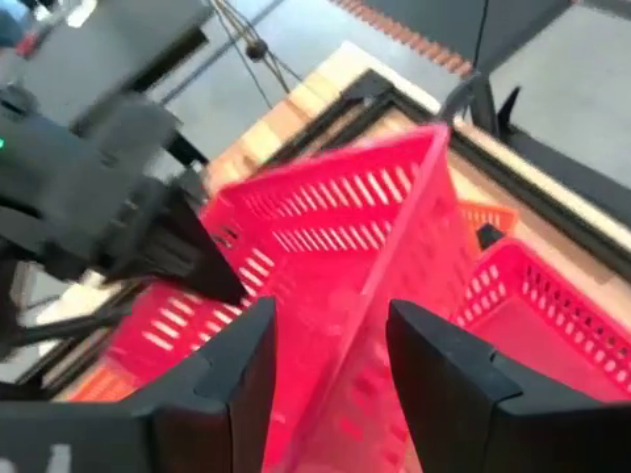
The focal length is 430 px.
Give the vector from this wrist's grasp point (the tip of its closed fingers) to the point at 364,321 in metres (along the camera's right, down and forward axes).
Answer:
(0.009, 0.005, 0.012)

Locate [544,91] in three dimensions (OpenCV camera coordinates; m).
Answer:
(0.796, -0.505, 1.510)

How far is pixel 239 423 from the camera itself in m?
0.062

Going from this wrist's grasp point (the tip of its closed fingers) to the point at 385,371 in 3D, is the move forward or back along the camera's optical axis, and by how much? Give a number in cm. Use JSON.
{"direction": "forward", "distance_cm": 2.4}

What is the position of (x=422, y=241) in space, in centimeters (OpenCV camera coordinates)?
(3.6, 0.2, 14.4)

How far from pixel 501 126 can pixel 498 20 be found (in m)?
1.077

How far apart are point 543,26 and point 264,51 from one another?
1.149m

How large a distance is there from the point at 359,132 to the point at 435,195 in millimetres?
501

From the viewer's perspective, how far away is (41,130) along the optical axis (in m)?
0.181

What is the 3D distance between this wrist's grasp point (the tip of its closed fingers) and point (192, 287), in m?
0.132

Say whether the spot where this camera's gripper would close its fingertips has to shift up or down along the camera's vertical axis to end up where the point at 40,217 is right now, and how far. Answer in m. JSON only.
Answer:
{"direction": "up", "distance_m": 0.027}

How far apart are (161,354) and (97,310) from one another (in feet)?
1.604

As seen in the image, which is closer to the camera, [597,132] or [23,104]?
[23,104]

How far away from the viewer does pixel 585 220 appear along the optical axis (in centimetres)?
44.3

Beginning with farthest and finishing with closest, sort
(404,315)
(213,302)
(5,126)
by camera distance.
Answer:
1. (213,302)
2. (5,126)
3. (404,315)

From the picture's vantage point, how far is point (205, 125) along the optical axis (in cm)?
220.0

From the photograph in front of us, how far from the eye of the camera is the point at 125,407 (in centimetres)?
3.4

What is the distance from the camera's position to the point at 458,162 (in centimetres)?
55.0

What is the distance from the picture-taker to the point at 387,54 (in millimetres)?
1852

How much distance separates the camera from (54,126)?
0.609ft

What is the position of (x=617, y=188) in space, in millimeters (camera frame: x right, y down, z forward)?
(533, -85, 772)

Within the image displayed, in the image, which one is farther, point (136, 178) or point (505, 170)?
point (505, 170)

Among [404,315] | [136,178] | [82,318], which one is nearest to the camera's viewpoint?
[404,315]

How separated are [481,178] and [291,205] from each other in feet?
1.205

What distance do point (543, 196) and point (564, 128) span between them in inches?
44.80

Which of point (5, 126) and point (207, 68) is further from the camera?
point (207, 68)

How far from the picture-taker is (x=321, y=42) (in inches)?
82.46
